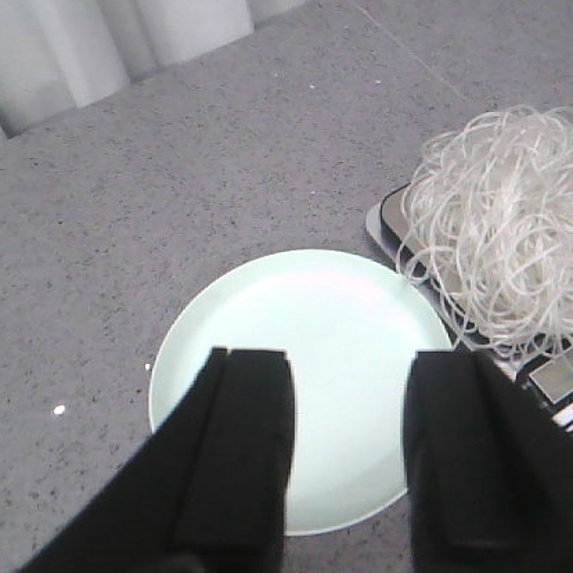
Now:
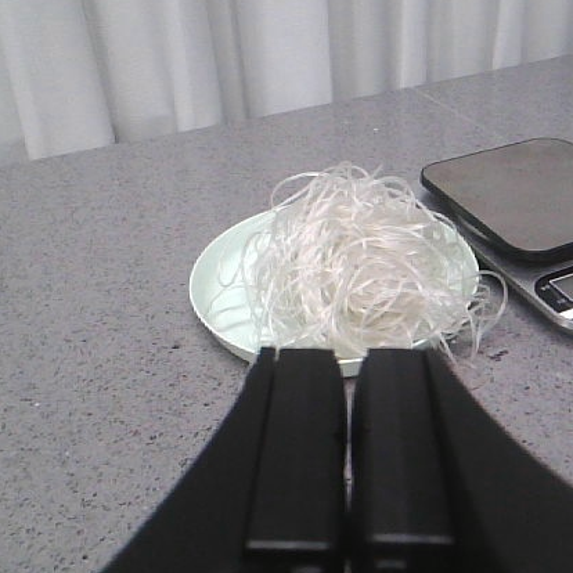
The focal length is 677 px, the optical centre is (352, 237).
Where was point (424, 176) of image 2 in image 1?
[385, 219]
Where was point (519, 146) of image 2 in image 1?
hidden
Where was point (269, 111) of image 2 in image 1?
[180, 56]
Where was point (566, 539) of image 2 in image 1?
on the gripper
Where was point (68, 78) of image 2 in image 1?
out of view
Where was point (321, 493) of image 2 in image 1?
on the gripper
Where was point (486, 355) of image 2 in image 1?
hidden
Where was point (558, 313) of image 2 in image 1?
hidden
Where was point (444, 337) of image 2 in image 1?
hidden
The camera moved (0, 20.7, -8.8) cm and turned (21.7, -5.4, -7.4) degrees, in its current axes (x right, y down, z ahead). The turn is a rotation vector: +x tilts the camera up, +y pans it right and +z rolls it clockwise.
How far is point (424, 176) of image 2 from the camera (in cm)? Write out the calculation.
Match in image 1: (385, 219)
Lens distortion: small
Without the rotation = (385, 219) rotated by (-21.7, 5.4, 7.4) degrees = (439, 496)
Parallax in y = 496 - 176 = 320 px
Pixels from centre = 496 - 237 = 259 px
Depth = (focal length · move down - pixels from centre · move ahead) / parallax = (677 · 20.7 - 259 · (-8.8)) / 320 = (14013.9 - (-2279.2)) / 320 = 16293.1 / 320 = 50.9 cm
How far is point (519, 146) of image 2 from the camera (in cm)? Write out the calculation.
Match in image 1: hidden, so can't triangulate
Depth by eye ≈ 54.8 cm
